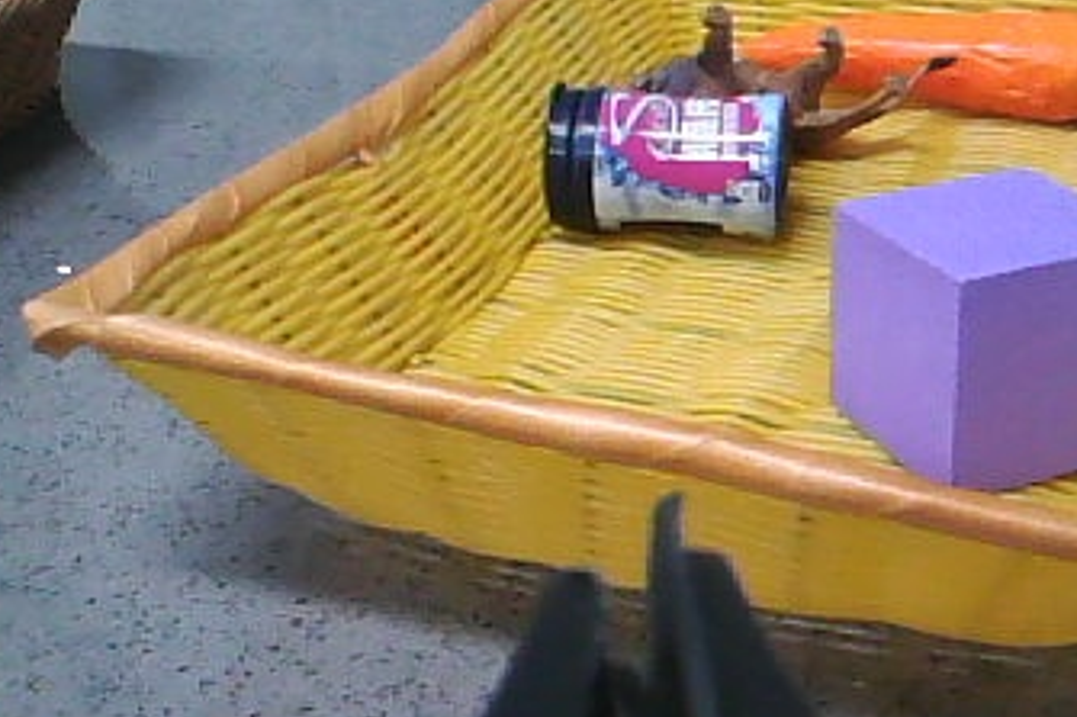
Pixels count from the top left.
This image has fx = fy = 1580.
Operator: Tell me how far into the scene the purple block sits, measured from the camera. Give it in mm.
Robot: Depth: 371 mm.
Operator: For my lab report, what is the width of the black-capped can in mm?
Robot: Approximately 41 mm.
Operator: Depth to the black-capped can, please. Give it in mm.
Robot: About 508 mm from the camera.
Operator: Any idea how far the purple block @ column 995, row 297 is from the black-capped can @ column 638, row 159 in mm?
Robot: Around 165 mm.
